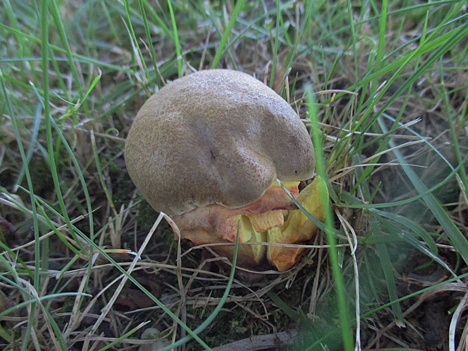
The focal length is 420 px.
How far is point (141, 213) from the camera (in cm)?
17.4
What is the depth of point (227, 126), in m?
0.132
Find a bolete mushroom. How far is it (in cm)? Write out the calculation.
Pixel: (220, 160)
Endpoints: (160, 90), (299, 256)
Apparent size = sqrt((299 - 160)^2 + (256 - 90)^2) = 217 px
True size ≈ 7.0 cm
Depth = focal length * true size / apparent size = 420 * 7.0 / 217 = 13.5 cm
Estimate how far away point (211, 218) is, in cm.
13.8
